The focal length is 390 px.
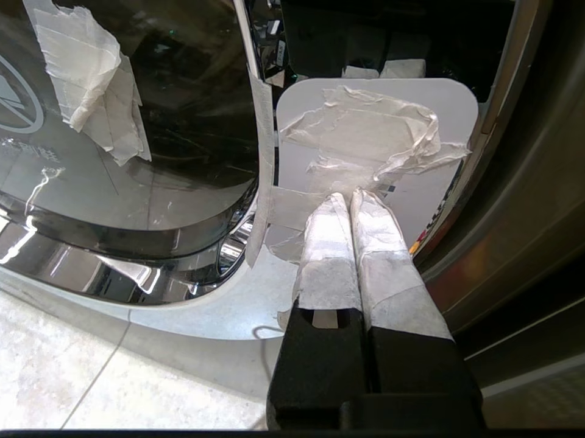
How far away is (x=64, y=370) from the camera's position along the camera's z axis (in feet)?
2.10

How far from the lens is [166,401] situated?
0.62 meters

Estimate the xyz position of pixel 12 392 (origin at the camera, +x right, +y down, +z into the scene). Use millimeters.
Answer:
(-425, 265, 617)

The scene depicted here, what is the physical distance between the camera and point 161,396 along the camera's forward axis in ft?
2.06

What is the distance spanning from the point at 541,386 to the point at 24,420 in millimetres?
692

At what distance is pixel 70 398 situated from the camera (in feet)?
2.03

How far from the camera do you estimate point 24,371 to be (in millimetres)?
635

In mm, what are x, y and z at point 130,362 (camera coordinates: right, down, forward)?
(-264, 234, 654)

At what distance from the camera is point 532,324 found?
0.22 meters

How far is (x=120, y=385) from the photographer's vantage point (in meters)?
0.63

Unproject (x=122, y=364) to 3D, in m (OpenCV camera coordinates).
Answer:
(-0.276, 0.235, 0.650)

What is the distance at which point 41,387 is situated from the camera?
62.4cm

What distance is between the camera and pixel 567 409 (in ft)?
0.71
